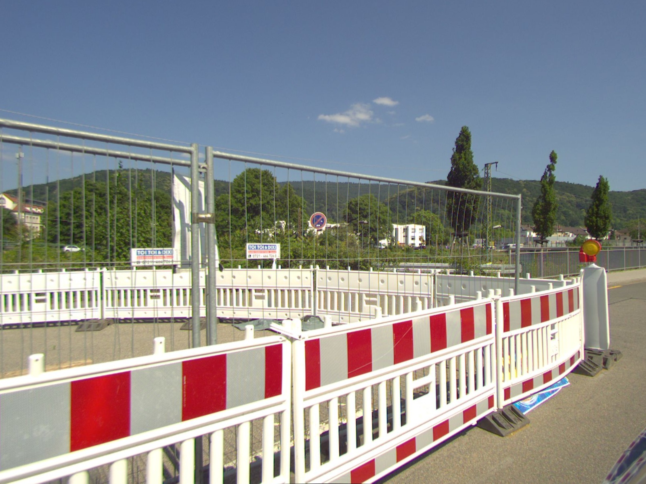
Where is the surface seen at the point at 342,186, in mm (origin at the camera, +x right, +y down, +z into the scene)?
(140, -376, 2786)

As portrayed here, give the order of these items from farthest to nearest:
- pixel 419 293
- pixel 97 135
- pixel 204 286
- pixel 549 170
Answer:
pixel 549 170
pixel 204 286
pixel 419 293
pixel 97 135

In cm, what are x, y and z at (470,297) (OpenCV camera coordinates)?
(224, 81, 605)

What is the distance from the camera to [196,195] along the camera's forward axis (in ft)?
8.46

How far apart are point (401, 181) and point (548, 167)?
20934 mm

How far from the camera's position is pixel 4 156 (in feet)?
5.72

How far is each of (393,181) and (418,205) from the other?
318mm

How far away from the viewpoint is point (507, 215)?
4.17 meters

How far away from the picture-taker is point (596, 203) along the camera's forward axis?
24.8 metres

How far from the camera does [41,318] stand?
7.84 m

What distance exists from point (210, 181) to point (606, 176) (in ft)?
95.1

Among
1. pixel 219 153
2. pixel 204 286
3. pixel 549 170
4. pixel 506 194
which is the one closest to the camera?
pixel 219 153

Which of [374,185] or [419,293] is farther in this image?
[419,293]

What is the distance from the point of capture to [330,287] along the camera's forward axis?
725 cm

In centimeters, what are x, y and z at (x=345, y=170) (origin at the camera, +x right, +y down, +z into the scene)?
(16, -49, 284)

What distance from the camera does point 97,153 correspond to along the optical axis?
83.7 inches

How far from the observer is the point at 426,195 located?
3316mm

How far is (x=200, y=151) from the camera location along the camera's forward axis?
2.25 metres

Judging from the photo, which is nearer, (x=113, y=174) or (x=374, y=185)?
(x=374, y=185)

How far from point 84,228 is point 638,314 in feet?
52.7

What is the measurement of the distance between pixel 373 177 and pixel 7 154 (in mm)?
2156

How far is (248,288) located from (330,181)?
17.5 ft

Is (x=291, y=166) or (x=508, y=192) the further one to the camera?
(x=508, y=192)
